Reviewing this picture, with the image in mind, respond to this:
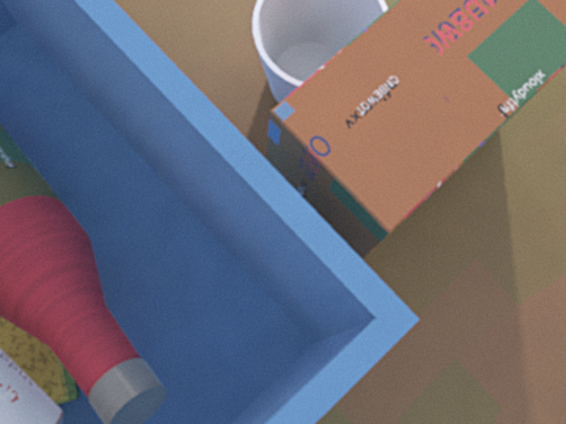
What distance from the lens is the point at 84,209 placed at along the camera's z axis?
1.489ft

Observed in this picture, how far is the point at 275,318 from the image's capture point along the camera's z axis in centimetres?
44.6

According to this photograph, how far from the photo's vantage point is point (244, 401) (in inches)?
17.11

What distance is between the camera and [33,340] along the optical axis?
40.5 centimetres

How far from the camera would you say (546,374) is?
450mm

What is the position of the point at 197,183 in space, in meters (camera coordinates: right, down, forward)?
(-0.039, -0.013, 0.337)

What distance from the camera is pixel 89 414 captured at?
1.407 ft

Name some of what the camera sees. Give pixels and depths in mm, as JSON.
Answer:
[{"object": "box", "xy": [460, 57], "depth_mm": 267}, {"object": "cup", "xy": [310, 20], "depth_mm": 462}, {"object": "bottle", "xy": [13, 238], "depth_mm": 346}]

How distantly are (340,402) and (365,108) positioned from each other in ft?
0.768

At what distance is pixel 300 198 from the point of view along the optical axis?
23.9 centimetres

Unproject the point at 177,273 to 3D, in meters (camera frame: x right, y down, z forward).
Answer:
(-0.064, 0.038, 0.448)

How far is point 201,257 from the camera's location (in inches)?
17.76
